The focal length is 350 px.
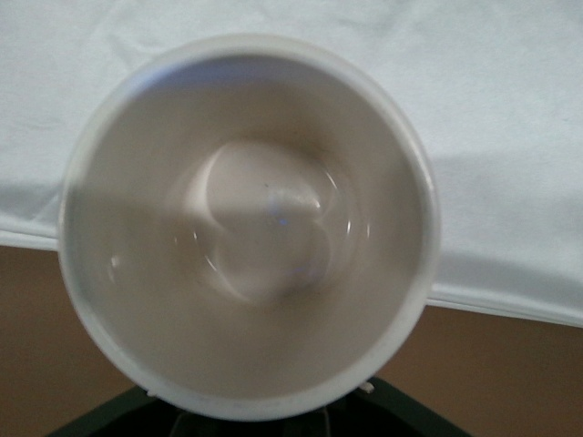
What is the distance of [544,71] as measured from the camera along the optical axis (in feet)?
0.833

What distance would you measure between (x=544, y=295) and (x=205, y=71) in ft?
0.934

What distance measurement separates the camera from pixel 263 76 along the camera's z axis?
0.118 m

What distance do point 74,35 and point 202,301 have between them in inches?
10.23

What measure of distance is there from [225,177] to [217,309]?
0.210 ft

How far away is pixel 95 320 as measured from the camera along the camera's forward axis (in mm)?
96

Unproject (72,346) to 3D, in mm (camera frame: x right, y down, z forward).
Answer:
(-195, 111, 307)

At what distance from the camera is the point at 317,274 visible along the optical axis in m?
0.178

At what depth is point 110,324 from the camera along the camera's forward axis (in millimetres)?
99

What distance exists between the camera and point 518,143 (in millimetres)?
259

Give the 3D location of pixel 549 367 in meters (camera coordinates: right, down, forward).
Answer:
(0.201, 0.116, 0.274)

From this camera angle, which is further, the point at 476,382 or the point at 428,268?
the point at 476,382

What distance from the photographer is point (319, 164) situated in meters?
0.173

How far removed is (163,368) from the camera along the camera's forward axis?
0.098 metres

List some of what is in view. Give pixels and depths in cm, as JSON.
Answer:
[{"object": "mug", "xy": [246, 228], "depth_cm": 17.9}]

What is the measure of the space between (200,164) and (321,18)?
0.170 m

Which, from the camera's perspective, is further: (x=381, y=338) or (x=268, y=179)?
(x=268, y=179)

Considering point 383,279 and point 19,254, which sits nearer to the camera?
point 383,279
